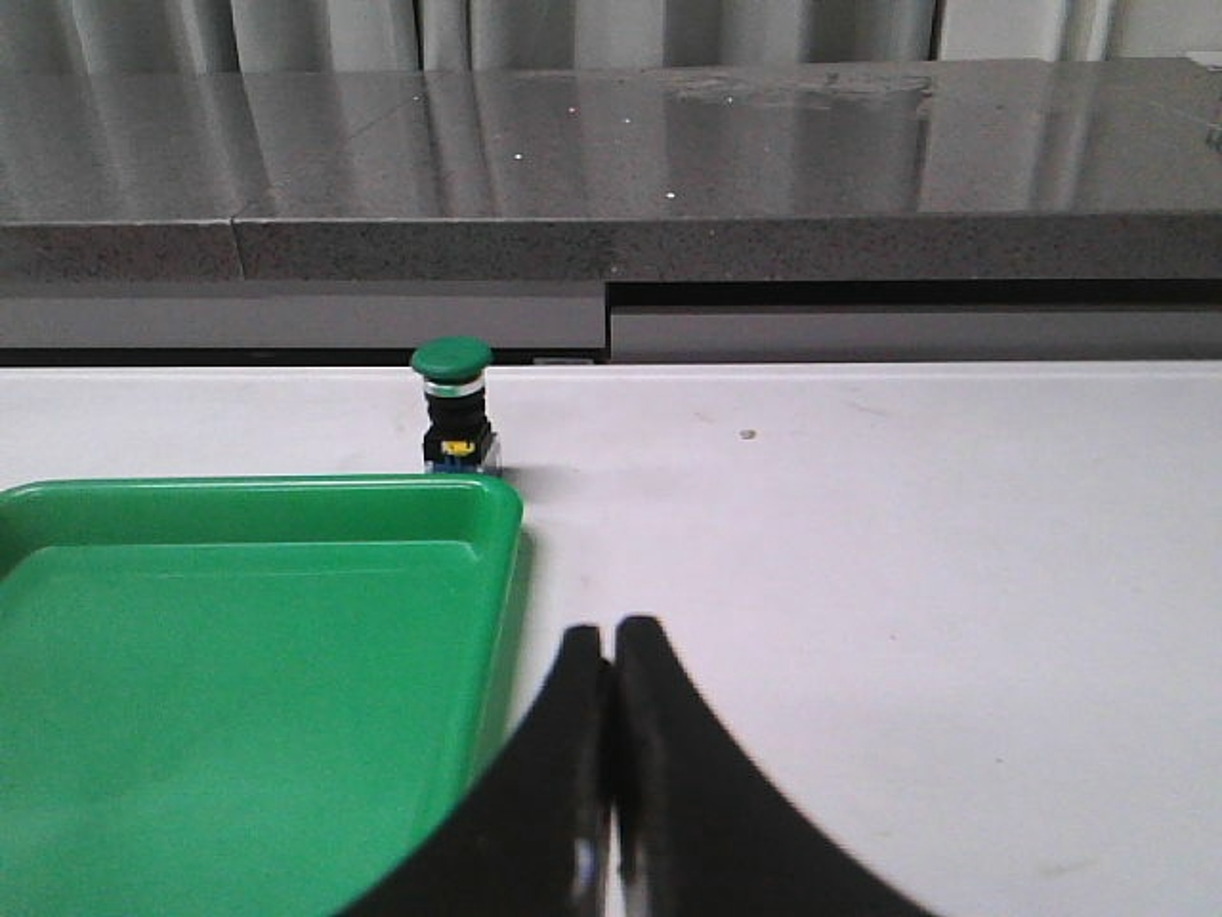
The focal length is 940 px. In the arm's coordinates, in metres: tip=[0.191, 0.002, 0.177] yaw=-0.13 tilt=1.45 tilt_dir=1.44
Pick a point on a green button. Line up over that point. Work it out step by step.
Green button: at (447, 358)
Where the gripper would land: below the image
Offset right in the image ≈ -0.080 m
Offset up in the image ≈ 0.317 m
Image right, in the arm's axes = (cos(yaw), sin(yaw)) = (cos(-0.13), sin(-0.13)) = (0.992, -0.130)
Image up, in the arm's axes = (-sin(yaw), cos(yaw)) = (0.130, 0.992)
Move = offset right × image right + offset up × image up = -0.080 × (0.992, -0.130) + 0.317 × (0.130, 0.992) = (-0.038, 0.325) m
Goal = tip + move = (0.191, 0.002) + (-0.038, 0.325) = (0.153, 0.327) m
Distance to move = √((-0.038)² + 0.325²) = 0.327 m
Already lined up (within 0.02 m)? 0.327 ≥ 0.02, so no
